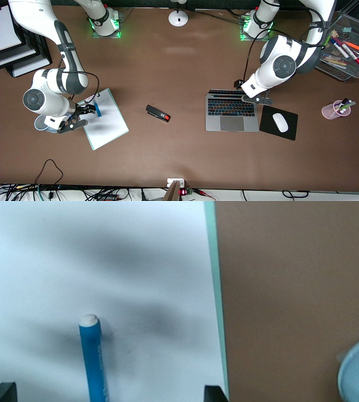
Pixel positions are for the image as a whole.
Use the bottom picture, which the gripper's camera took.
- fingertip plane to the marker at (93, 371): 9.5 centimetres
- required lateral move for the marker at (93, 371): left
